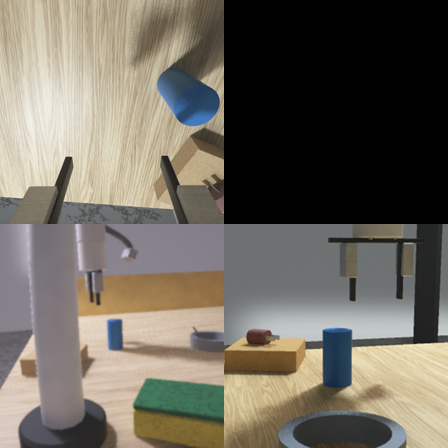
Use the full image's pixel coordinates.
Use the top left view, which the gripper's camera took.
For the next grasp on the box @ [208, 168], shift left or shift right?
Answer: Right
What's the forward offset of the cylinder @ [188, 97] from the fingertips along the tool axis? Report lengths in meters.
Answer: 0.031 m
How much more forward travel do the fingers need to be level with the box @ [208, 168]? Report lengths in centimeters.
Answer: 6.9 cm
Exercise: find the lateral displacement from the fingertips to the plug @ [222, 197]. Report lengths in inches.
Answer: 5.1 in right
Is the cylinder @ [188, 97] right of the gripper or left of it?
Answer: Right
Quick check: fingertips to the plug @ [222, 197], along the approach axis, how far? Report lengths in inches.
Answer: 2.0 in
